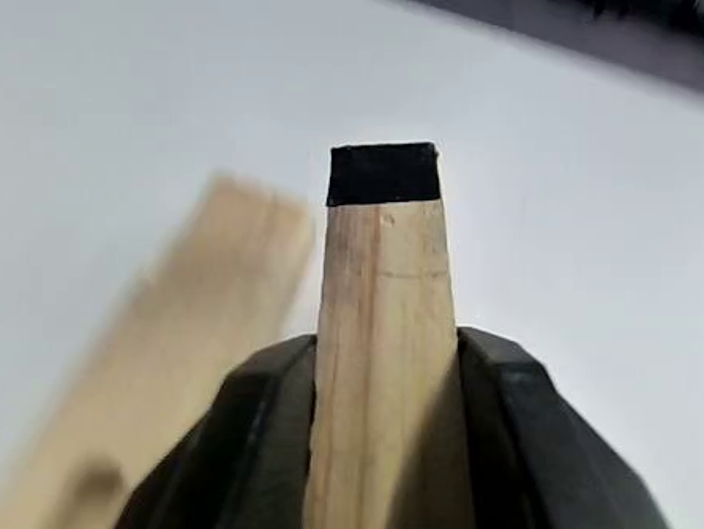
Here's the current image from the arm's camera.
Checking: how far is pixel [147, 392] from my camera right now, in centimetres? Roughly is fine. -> Roughly 12 cm.
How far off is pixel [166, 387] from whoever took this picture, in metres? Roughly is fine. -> Around 0.12 m.
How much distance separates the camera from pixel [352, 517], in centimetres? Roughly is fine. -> The depth is 8 cm.
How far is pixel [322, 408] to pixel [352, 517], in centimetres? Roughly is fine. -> Approximately 2 cm.
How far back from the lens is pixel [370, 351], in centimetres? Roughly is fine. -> Somewhere near 9 cm.
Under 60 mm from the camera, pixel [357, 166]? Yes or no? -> No
